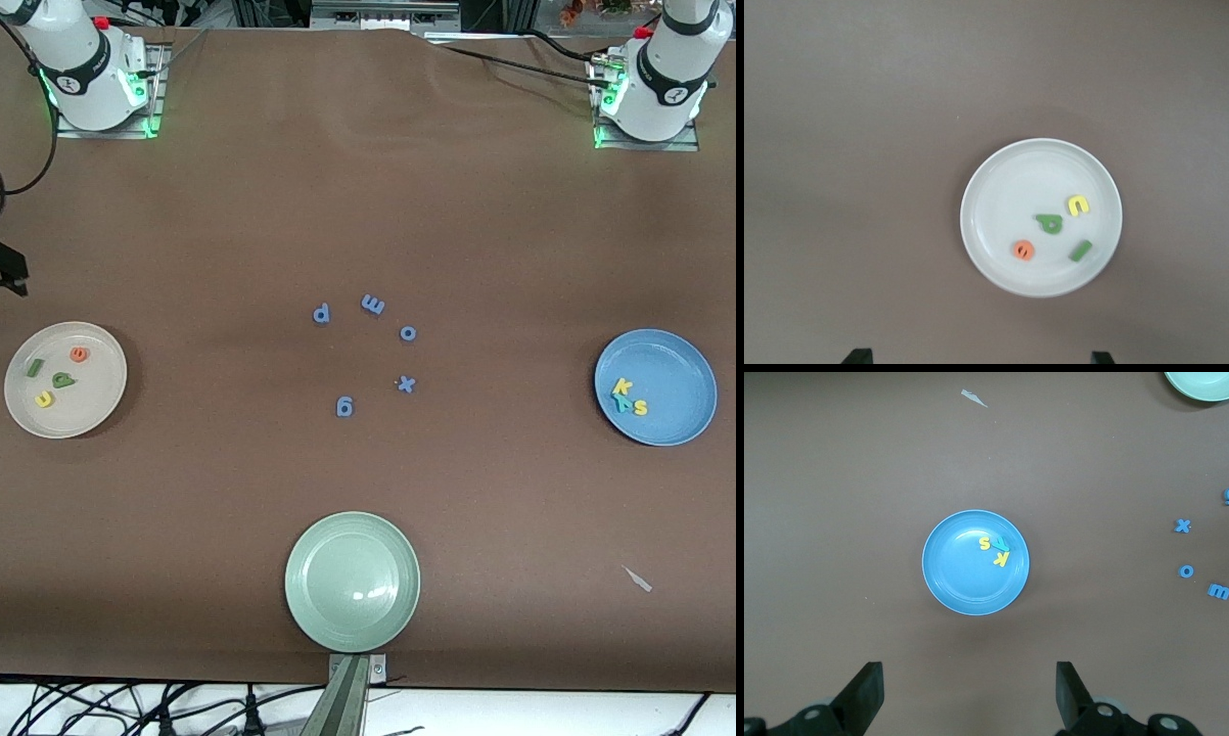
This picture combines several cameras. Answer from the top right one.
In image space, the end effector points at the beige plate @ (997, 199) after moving up.
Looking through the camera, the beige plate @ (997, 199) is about 468 mm away.
